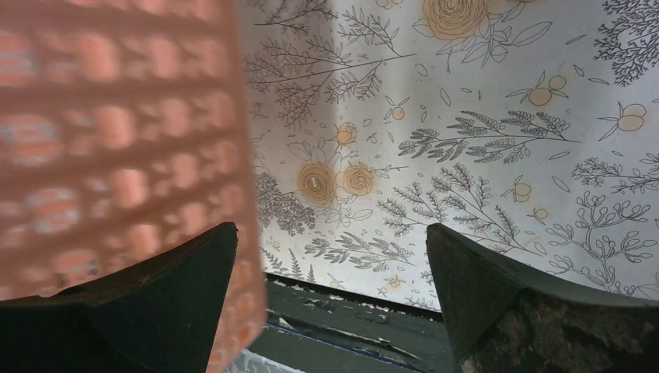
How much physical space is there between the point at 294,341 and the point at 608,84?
1.204 ft

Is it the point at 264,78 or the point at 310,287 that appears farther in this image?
the point at 310,287

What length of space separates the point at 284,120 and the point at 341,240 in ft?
0.392

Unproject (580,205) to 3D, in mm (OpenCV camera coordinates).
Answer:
(157, 10, 210)

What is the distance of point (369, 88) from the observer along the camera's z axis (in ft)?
0.822

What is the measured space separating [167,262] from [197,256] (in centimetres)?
1.2

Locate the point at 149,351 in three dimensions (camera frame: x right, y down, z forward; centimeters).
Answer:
(-4.5, 3.9, 8.1)

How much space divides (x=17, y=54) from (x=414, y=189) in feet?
0.747

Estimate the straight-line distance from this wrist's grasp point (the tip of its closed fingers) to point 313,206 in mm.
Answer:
163

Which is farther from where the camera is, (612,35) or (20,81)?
(612,35)

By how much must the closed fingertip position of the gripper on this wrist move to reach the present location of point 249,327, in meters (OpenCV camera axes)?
(-0.048, 0.061, 0.045)

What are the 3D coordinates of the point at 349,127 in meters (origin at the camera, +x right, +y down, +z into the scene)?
(0.013, -0.050, 0.269)

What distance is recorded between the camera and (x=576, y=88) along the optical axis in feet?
0.630

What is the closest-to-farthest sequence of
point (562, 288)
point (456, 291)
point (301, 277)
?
point (562, 288)
point (456, 291)
point (301, 277)

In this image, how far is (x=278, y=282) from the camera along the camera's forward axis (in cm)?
37.0

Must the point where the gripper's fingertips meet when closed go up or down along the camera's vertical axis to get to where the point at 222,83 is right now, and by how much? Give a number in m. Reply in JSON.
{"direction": "up", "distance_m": 0.066}

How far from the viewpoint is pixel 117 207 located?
0.382ft

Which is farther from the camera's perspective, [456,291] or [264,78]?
[264,78]

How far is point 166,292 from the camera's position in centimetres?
8.9

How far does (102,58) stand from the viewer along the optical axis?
105 millimetres

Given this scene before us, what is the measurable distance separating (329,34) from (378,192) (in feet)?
0.418

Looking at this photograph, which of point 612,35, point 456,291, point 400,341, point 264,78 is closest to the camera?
point 456,291

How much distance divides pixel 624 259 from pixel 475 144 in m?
0.115

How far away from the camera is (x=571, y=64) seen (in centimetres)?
19.0

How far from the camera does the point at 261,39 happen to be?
28.0cm

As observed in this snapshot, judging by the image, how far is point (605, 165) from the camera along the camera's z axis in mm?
197

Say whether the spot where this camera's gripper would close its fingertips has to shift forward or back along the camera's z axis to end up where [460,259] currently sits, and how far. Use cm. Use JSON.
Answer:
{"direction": "back", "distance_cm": 3.7}
